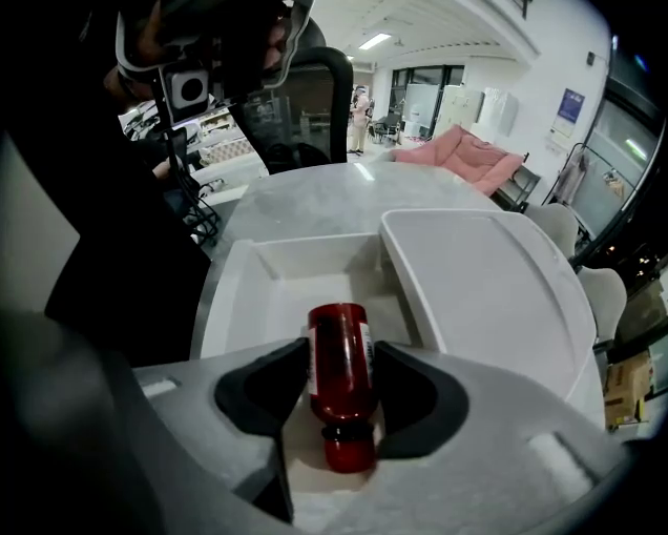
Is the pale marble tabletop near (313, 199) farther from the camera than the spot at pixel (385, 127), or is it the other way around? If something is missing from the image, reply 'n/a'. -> the spot at pixel (385, 127)
